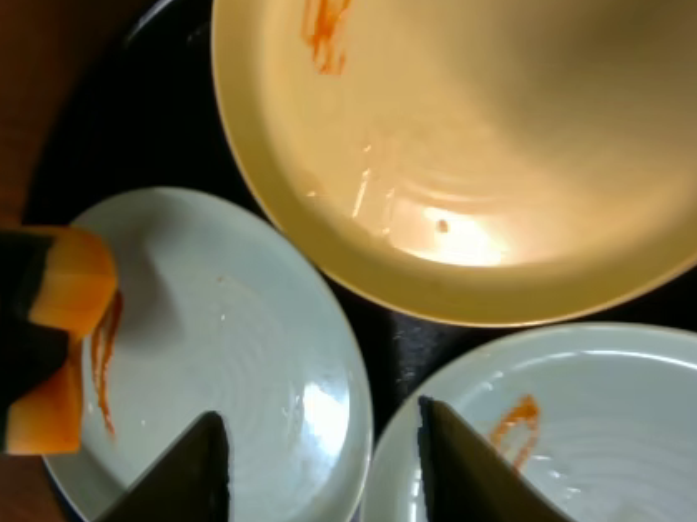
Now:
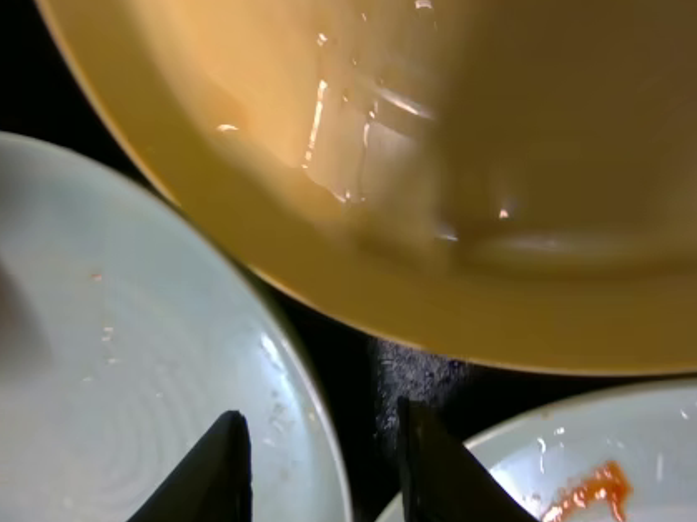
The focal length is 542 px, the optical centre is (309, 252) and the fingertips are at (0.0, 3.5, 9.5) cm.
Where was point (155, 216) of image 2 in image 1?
[267, 241]
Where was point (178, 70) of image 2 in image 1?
[288, 159]
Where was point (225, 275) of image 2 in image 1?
[309, 277]
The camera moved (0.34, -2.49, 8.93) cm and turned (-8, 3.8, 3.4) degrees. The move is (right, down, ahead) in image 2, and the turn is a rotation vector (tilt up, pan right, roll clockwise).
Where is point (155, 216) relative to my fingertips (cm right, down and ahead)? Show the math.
Match in image 1: (267, 241)
Lens distortion: small
Corrected for the turn = (267, 241) rotated by (8, -3.8, -3.4) degrees = (227, 168)
Shift in x = 227 - 155 = 72 px
Pixels from centre = 227 - 309 = -82 px
Depth = (focal length × move right - pixels from centre × move ahead) / shift = (542 × 0.34 - (-82) × 8.93) / 72 = (184.28 - (-732.26)) / 72 = 916.54 / 72 = 12.7 cm
Right of the camera = (x - centre x) × depth / focal length = (155 - 309) × 12.7 / 542 = -3.6 cm
Down from the camera = (y - centre y) × depth / focal length = (216 - 252) × 12.7 / 542 = -0.8 cm
Offset = (right, down, depth) - fingertips = (-3.6, -0.8, 12.7) - (0.0, 3.5, 9.5) = (-3.6, -4.3, 3.2) cm
Would the fingertips close on that exact spot? no
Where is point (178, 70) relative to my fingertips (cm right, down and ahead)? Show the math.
Match in image 1: (288, 159)
Lens distortion: small
Corrected for the turn = (288, 159) rotated by (8, -3.8, -3.4) degrees = (242, 81)
Shift in x = 242 - 178 = 64 px
Pixels from centre = 242 - 309 = -67 px
Depth = (focal length × move right - pixels from centre × move ahead) / shift = (542 × 0.34 - (-67) × 8.93) / 64 = (184.28 - (-598.31)) / 64 = 782.59 / 64 = 12.2 cm
Right of the camera = (x - centre x) × depth / focal length = (178 - 309) × 12.2 / 542 = -2.9 cm
Down from the camera = (y - centre y) × depth / focal length = (70 - 252) × 12.2 / 542 = -4.1 cm
Offset = (right, down, depth) - fingertips = (-2.9, -4.1, 12.2) - (0.0, 3.5, 9.5) = (-2.9, -7.6, 2.7) cm
Would the fingertips close on that exact spot? no
